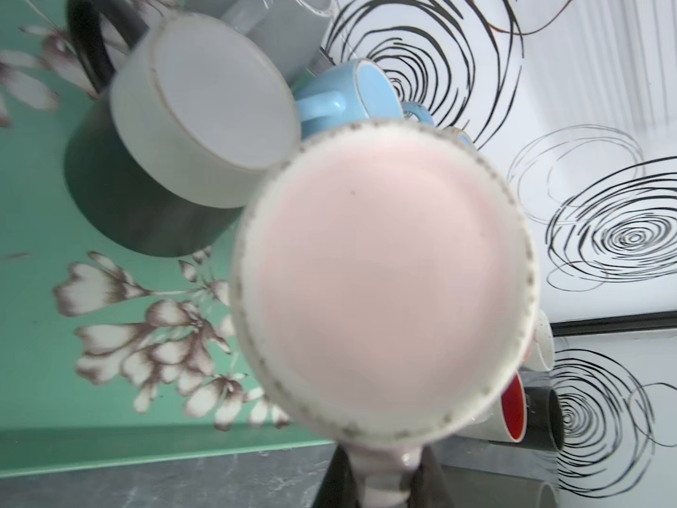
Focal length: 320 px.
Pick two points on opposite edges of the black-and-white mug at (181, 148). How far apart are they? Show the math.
Physical span ≈ 11.8 cm
Opposite edges: (180, 254), (184, 13)
Span in pixels = √((184 − 180)² + (254 − 13)²) = 241 px
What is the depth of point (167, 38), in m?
0.12
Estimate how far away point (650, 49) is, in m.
0.36
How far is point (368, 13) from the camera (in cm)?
37.2
